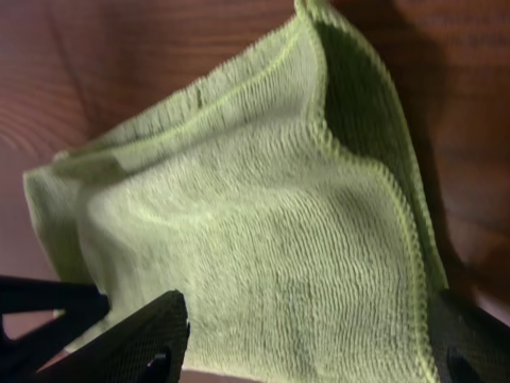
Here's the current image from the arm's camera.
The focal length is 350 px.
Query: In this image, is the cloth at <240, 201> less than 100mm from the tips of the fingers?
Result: yes
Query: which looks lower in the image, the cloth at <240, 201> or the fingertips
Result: the fingertips
